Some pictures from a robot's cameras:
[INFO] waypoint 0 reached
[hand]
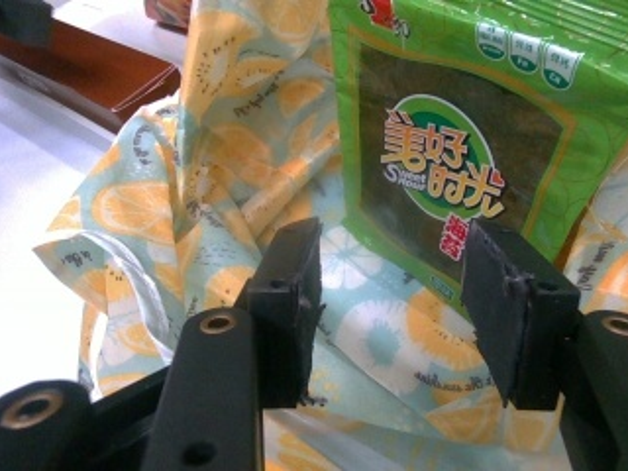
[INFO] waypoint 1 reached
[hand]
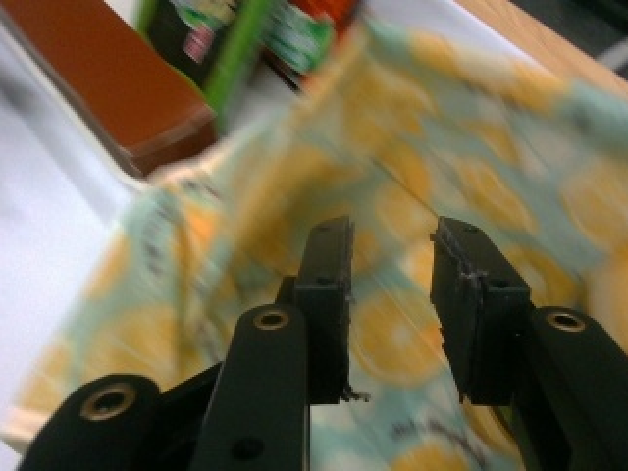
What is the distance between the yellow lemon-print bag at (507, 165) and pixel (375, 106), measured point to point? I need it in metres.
0.057 m
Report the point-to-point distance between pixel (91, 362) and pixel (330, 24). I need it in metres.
0.224 m
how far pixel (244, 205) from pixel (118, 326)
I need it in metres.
0.059 m
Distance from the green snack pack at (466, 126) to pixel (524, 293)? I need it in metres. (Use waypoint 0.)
0.077 m
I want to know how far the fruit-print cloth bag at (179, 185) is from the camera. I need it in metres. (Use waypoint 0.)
0.197 m
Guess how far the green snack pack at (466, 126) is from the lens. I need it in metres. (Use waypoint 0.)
0.132 m
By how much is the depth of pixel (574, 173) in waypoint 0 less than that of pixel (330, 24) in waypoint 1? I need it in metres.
0.155 m
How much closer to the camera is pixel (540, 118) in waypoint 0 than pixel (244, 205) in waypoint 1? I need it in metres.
0.059 m
